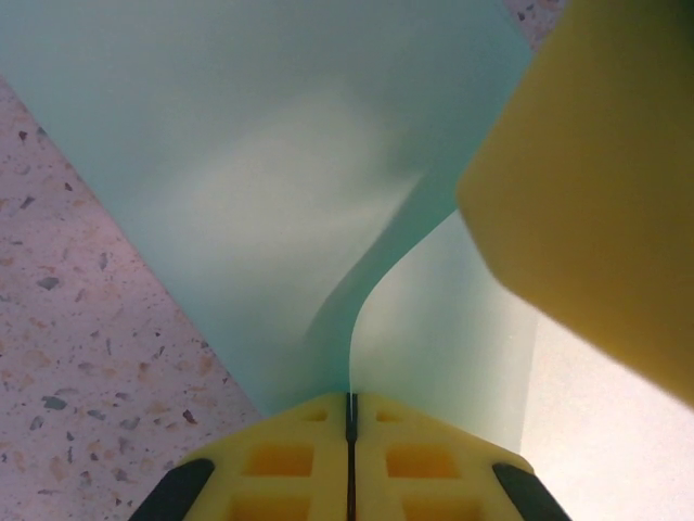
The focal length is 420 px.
Straight-line distance, the surface at (424, 155) to the surface at (306, 258): 3.4 centimetres.
Straight-line distance, the surface at (380, 375) to the surface at (193, 97): 7.3 centimetres.
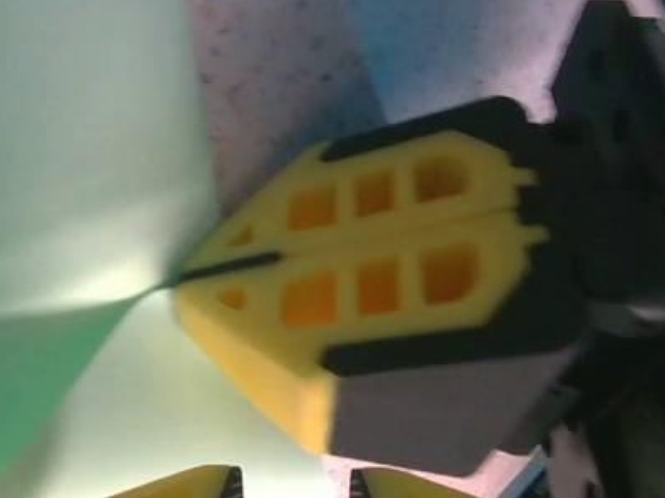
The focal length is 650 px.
Straight-line distance, the surface at (348, 209) to the surface at (527, 97): 11.6 centimetres.
Straight-line distance, the surface at (525, 151) to the surface at (15, 174): 8.3 centimetres.
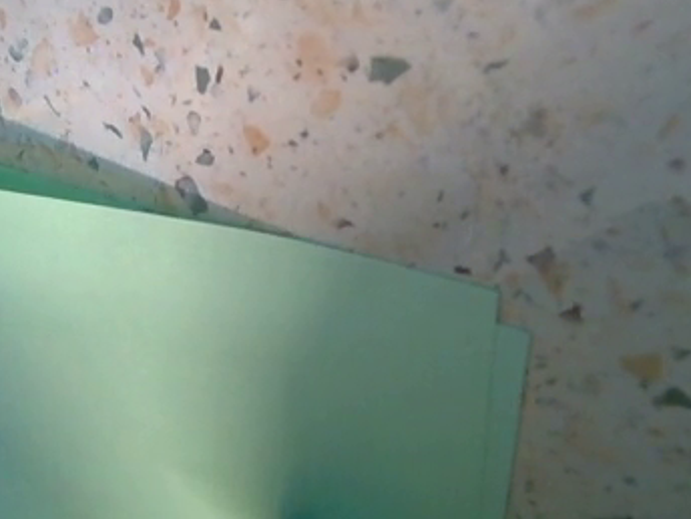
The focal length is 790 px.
Straight-line distance, the surface at (523, 395) to the surface at (318, 357): 2.1 centimetres.
Straight-line distance, the surface at (597, 373) to the surface at (262, 204): 3.4 centimetres.
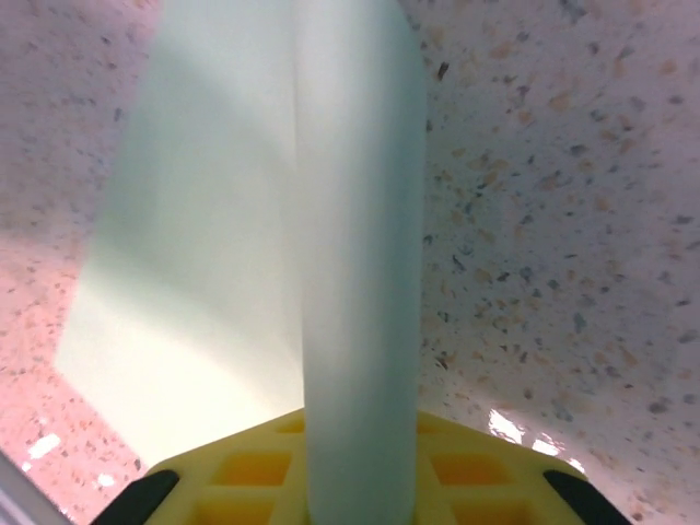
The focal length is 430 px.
Straight-line distance, the surface at (135, 260) to the surface at (462, 327): 11.1 centimetres.
Straight-line distance, the surface at (491, 406) to the surface at (609, 398): 2.6 centimetres.
